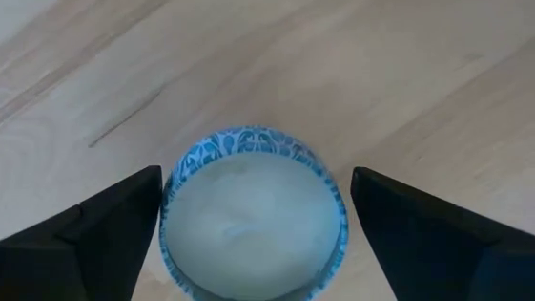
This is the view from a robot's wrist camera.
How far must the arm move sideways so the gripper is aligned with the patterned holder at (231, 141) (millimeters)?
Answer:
Left by 10mm.
